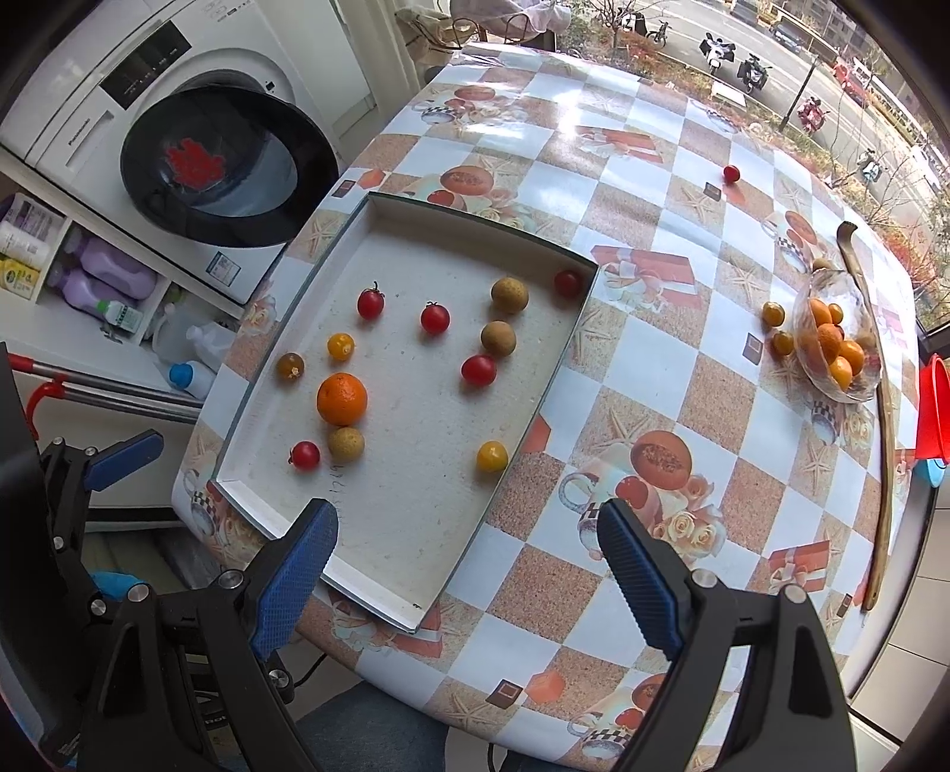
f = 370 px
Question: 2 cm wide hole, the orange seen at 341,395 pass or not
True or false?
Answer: False.

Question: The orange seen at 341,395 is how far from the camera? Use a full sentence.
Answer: From the viewpoint of this photo, the orange seen at 341,395 is 24.5 cm away.

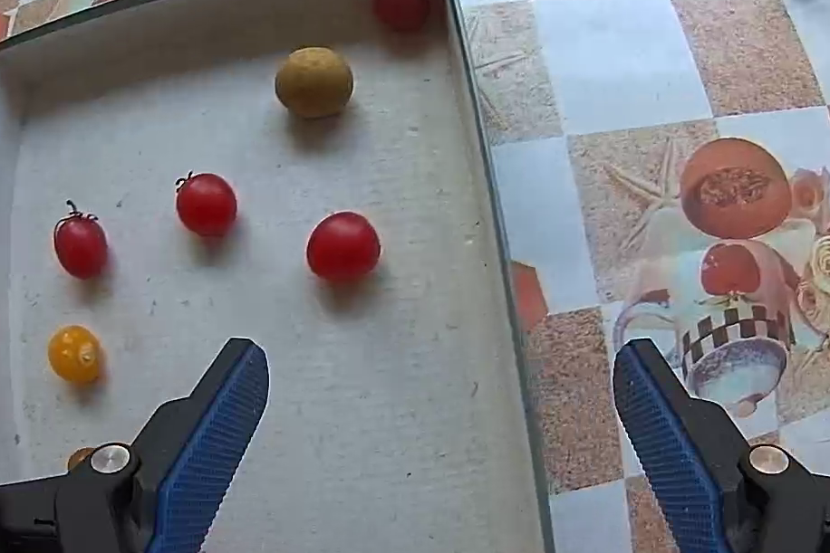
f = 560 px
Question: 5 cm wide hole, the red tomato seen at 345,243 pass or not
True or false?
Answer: True.

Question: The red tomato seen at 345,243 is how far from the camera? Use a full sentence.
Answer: From the viewpoint of this photo, the red tomato seen at 345,243 is 17.4 cm away.

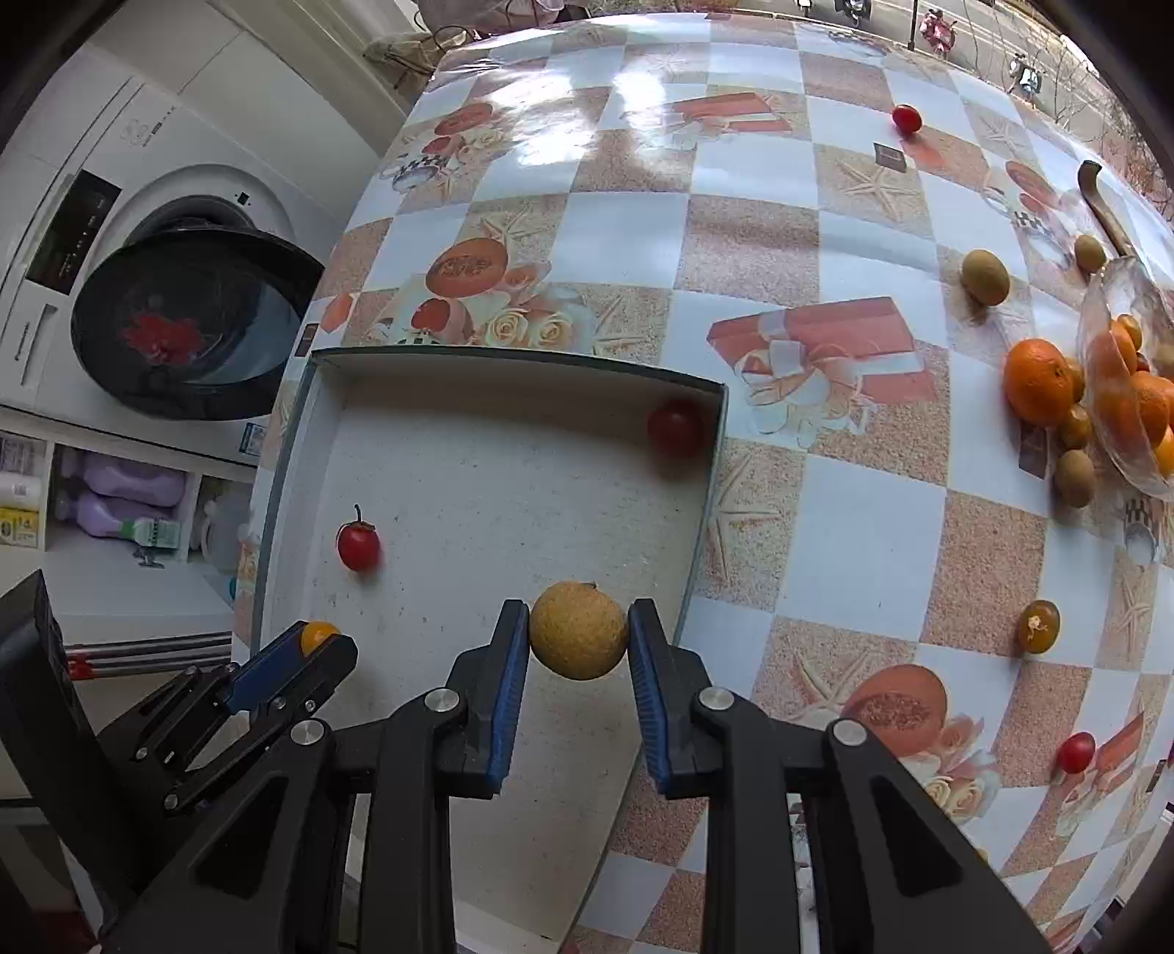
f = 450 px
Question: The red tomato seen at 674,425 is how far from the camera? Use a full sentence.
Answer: From the viewpoint of this photo, the red tomato seen at 674,425 is 15.8 cm away.

